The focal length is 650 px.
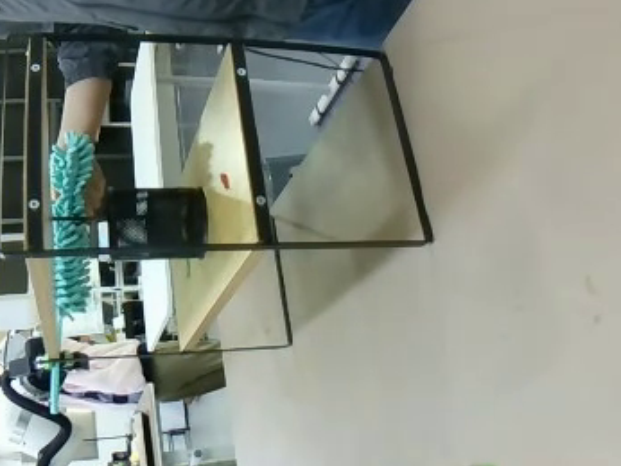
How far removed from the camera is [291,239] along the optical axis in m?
0.91

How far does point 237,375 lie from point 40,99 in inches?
30.81

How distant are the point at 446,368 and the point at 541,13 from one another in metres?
0.31

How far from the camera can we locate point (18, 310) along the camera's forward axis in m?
0.72

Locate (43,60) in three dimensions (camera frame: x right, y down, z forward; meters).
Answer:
(-0.227, -0.155, 0.515)

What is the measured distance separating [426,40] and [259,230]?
0.23 m

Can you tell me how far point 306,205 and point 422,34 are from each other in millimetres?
331

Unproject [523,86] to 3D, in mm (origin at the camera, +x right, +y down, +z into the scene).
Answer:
(155, -108, 448)

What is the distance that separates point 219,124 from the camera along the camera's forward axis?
0.61 m

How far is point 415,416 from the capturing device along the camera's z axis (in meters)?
0.59

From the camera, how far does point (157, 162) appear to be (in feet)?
6.91

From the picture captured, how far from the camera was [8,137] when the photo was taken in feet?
18.58

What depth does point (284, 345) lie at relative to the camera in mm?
934

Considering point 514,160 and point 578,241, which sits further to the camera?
point 514,160

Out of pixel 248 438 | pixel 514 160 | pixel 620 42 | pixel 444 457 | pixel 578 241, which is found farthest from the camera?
pixel 248 438

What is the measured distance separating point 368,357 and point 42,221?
0.38 metres

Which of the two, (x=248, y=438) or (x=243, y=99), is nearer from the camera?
(x=243, y=99)

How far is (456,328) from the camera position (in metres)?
0.54

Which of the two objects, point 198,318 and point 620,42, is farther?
point 198,318

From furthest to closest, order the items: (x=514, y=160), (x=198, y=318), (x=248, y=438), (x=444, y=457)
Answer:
1. (x=248, y=438)
2. (x=198, y=318)
3. (x=444, y=457)
4. (x=514, y=160)

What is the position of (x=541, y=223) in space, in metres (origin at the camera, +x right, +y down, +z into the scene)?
(0.162, -0.009, 0.437)

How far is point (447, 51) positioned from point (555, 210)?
187 millimetres

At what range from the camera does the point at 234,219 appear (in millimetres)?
569
